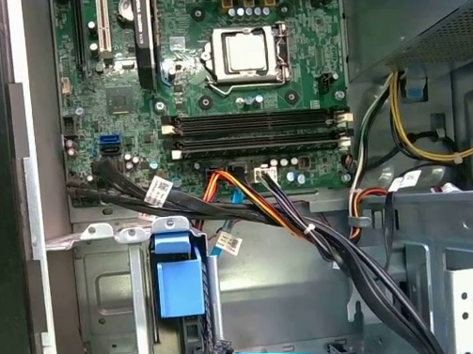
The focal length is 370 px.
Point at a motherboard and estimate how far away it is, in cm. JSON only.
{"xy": [185, 84], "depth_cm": 31.3}
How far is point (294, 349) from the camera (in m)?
0.341
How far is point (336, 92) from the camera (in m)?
0.324
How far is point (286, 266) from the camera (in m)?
0.343
